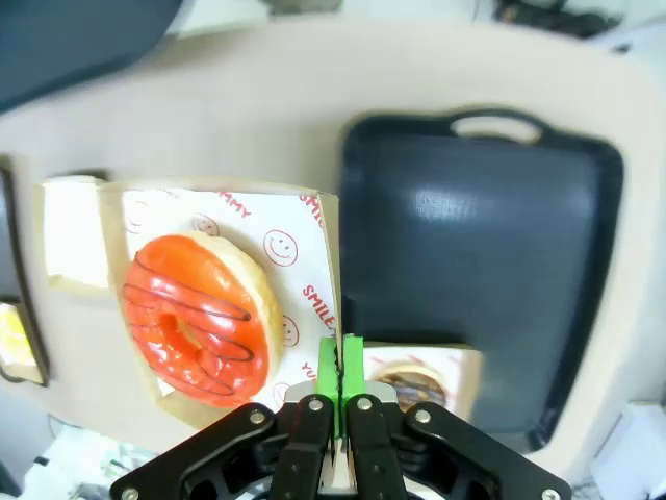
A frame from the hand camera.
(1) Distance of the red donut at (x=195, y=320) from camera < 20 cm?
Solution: yep
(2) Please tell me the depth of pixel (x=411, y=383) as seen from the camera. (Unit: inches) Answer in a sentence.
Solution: The estimated depth of pixel (x=411, y=383) from the camera is 14.7 in.
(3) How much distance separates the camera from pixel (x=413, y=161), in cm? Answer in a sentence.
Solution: The camera sees pixel (x=413, y=161) at a depth of 33.9 cm.
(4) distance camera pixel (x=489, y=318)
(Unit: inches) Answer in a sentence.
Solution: The estimated depth of pixel (x=489, y=318) from the camera is 14.8 in.
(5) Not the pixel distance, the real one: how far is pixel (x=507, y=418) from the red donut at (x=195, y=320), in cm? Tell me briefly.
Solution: Straight-line distance, pixel (x=507, y=418) to the red donut at (x=195, y=320): 42.1 cm.
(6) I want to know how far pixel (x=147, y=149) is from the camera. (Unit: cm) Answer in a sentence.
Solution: The range from the camera to pixel (x=147, y=149) is 36.8 cm.
